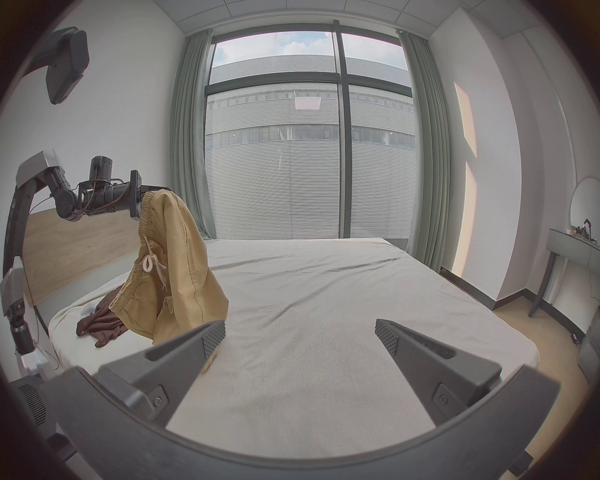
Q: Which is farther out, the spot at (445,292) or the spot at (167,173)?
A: the spot at (167,173)
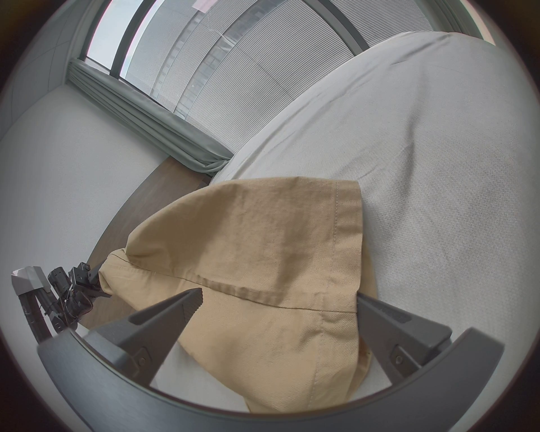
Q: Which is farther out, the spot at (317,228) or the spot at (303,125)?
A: the spot at (303,125)
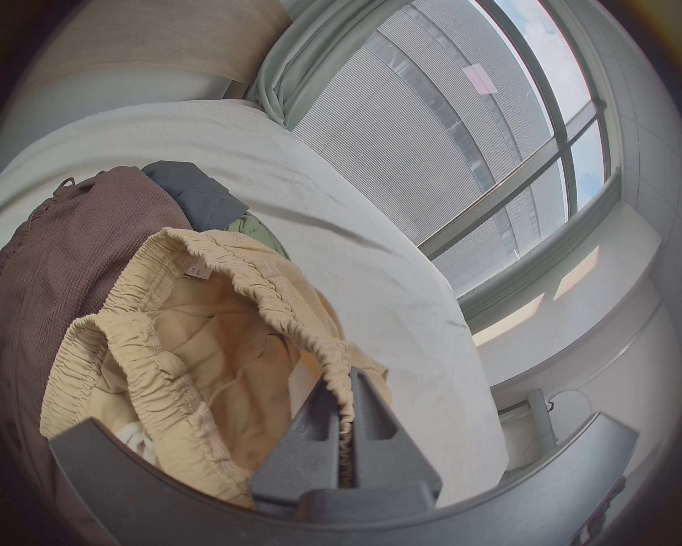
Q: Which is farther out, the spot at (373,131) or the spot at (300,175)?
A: the spot at (373,131)
